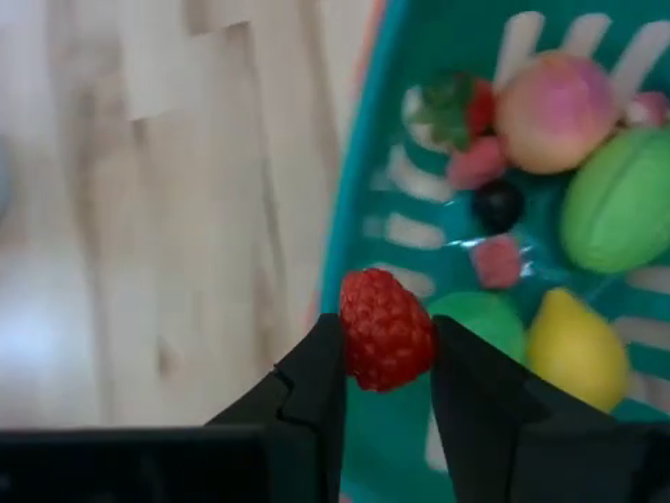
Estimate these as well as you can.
Operator: Could you estimate how far the green fruit located at (x=631, y=199) is from the camera? Tell me briefly.
Robot: I'd estimate 19.5 cm.
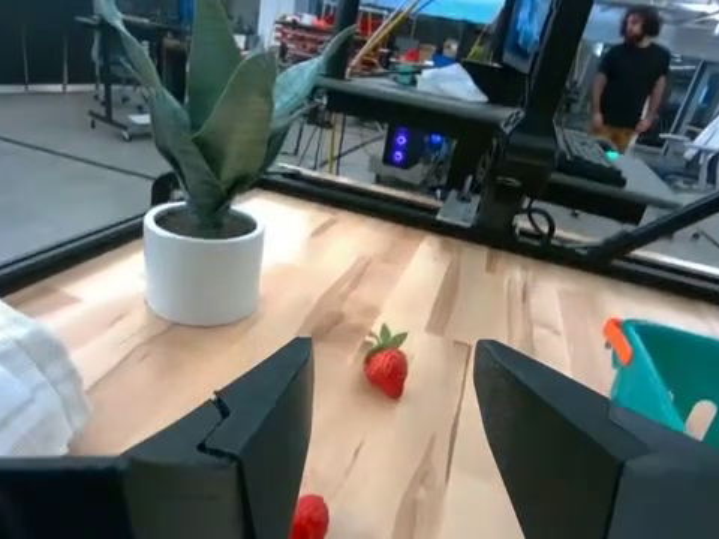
Operator: Could you estimate how far the toy strawberry located at (x=387, y=361) is from the camera? Tell me briefly.
Robot: I'd estimate 38.9 cm.
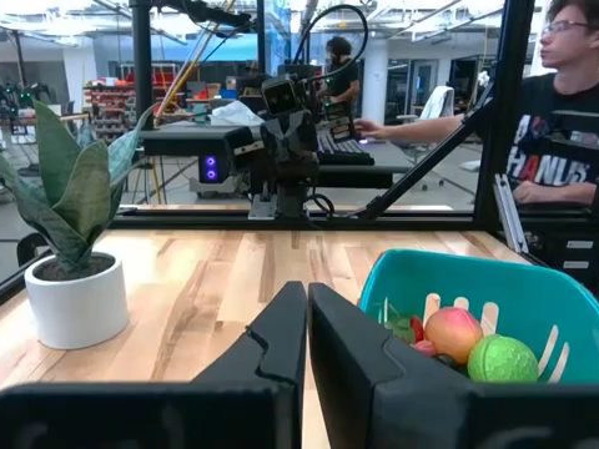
Operator: Could you estimate how far the point at (x=381, y=349) is from the camera? Tell me briefly.
Robot: I'd estimate 6.9 cm.
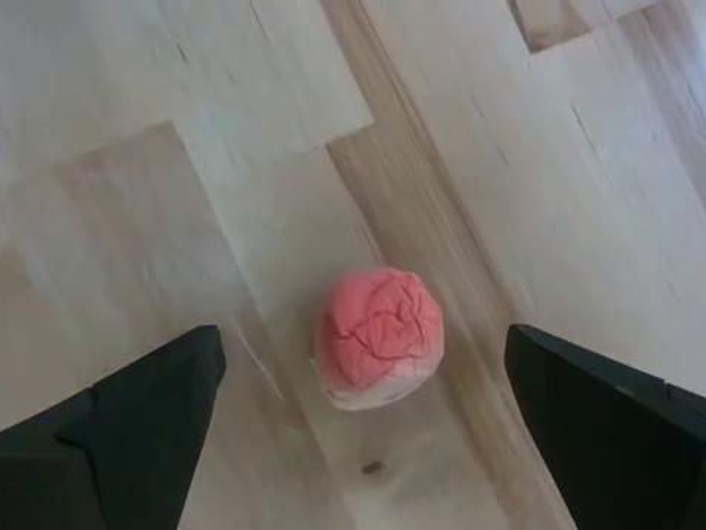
Operator: Could you estimate how far the point at (x=156, y=362) is from the camera? Tell me briefly.
Robot: I'd estimate 7.9 cm.
